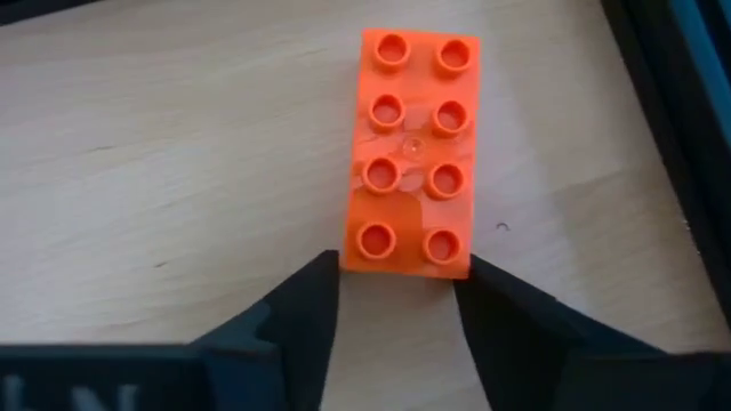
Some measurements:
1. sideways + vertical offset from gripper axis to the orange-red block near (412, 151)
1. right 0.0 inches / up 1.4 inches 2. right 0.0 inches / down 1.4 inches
1
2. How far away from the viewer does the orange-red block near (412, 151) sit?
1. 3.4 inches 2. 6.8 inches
1
